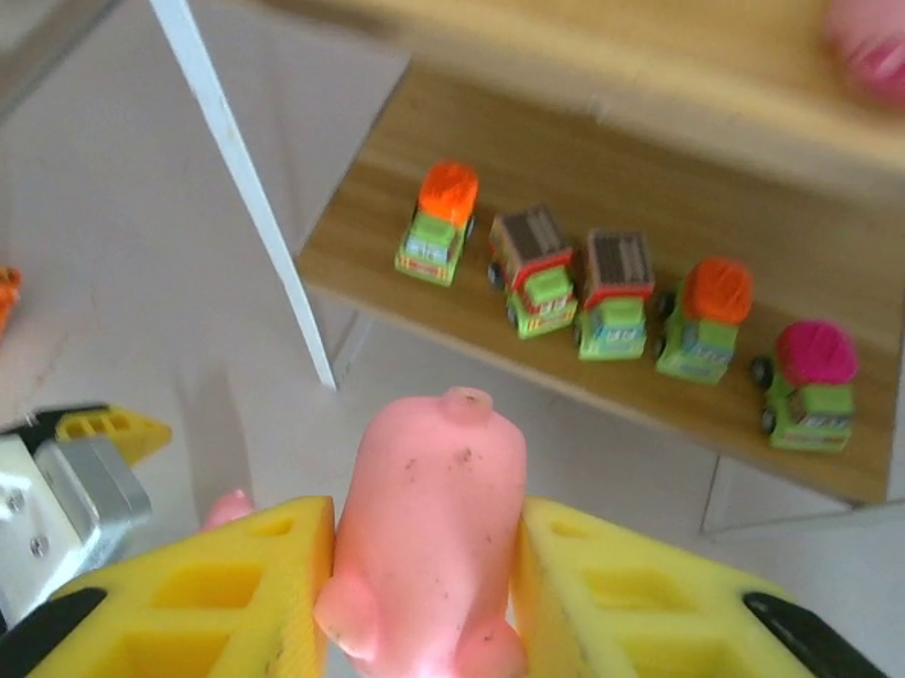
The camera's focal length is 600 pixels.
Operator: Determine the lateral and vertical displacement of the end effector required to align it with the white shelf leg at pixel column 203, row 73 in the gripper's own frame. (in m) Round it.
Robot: Move 0.07 m left and 0.06 m up.
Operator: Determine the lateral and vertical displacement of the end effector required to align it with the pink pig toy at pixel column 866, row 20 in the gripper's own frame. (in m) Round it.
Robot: Move 0.09 m right and 0.07 m up.
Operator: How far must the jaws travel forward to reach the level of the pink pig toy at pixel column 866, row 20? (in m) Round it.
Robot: The pink pig toy at pixel column 866, row 20 is 0.06 m ahead.
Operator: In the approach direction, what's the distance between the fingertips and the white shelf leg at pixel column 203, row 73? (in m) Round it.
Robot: Approximately 0.12 m.
